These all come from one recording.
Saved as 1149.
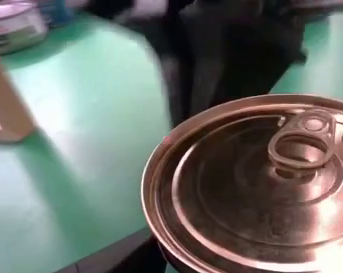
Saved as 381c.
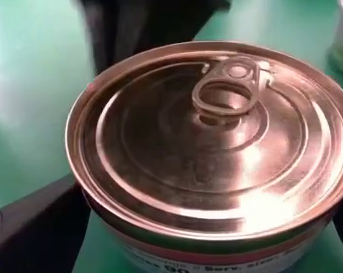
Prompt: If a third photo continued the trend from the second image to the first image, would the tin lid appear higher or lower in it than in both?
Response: lower

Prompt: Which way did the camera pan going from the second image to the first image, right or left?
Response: left

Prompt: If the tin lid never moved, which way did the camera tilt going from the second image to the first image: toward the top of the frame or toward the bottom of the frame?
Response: toward the top of the frame

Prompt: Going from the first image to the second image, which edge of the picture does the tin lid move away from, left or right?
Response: right

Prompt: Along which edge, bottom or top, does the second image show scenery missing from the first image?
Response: bottom

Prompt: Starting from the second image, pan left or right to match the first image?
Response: left

